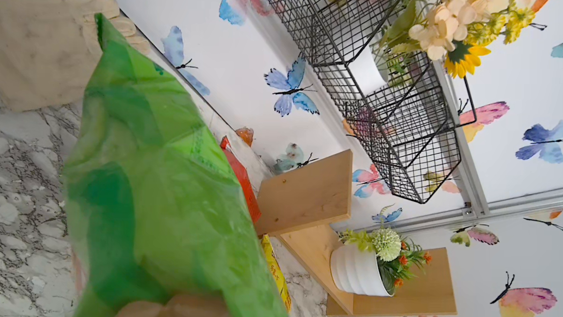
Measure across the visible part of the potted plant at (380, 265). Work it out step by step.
Physical span ≈ 14.1 cm
Opposite edges: (377, 296), (384, 227)
Span in the image = √((384 − 377)² + (296 − 227)²) = 69 px
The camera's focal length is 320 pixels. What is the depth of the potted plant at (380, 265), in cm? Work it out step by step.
Depth = focal length × physical span ÷ span in the image = 320 × 14.1 ÷ 69 = 65.4 cm
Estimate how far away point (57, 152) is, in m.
0.40
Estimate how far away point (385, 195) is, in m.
0.87
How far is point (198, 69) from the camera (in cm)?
62.6
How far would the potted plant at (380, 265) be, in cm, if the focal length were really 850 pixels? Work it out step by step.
Depth = focal length × physical span ÷ span in the image = 850 × 14.1 ÷ 69 = 173.7 cm
